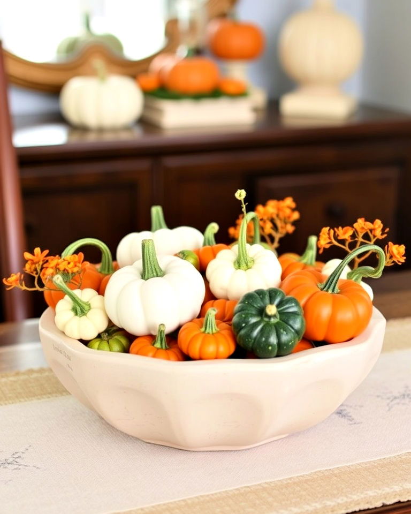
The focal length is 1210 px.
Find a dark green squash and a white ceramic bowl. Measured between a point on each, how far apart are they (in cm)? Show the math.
Dark green squash: at (268, 323), depth ≈ 117.7 cm
White ceramic bowl: at (211, 388), depth ≈ 116.1 cm
Difference across the image ≈ 8.4 cm
Depth difference = 117.7 - 116.1 = 1.6 cm
Distance = √(difference across the image² + depth difference²) = √(8.4² + 1.6²) = 8.6 cm
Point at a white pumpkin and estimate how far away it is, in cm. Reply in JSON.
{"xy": [153, 293], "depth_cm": 121.6}
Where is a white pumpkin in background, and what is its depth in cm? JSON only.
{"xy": [101, 100], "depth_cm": 260.0}
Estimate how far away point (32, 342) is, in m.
1.545
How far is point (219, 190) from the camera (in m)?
2.680
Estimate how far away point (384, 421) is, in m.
1.318
